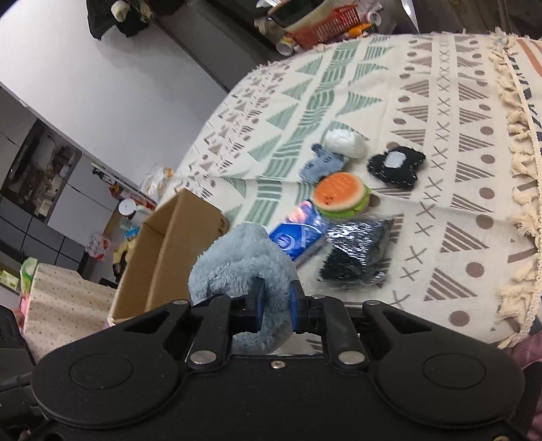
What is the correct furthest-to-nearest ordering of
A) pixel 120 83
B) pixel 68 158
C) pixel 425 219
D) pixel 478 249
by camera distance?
1. pixel 68 158
2. pixel 120 83
3. pixel 425 219
4. pixel 478 249

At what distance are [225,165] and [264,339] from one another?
1.420 ft

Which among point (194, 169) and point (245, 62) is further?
point (245, 62)

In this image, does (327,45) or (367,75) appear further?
(327,45)

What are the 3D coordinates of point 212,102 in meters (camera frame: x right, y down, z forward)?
(-0.458, -0.851, 1.597)

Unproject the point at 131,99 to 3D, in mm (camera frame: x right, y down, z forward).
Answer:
(-878, -745, 1203)

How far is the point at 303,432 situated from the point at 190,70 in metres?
1.853

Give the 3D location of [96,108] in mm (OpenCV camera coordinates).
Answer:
(-1043, -662, 1062)

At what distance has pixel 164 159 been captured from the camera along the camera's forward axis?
4.765 ft

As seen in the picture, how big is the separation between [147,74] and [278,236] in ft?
5.090

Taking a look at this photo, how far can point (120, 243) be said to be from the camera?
6.388ft

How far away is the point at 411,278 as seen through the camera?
0.664 ft

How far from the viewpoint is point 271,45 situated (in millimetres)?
726

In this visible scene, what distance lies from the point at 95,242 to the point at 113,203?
0.457m

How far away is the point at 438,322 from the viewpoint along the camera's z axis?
165 mm

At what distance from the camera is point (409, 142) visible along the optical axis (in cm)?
26.8

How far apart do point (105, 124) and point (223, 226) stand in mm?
1311

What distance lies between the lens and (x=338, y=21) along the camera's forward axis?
48.1 centimetres

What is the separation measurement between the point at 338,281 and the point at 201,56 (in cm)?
173.4

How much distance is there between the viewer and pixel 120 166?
4.147ft

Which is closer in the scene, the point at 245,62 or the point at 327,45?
the point at 327,45

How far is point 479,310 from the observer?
0.478 feet

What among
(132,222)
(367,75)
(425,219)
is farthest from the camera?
(132,222)
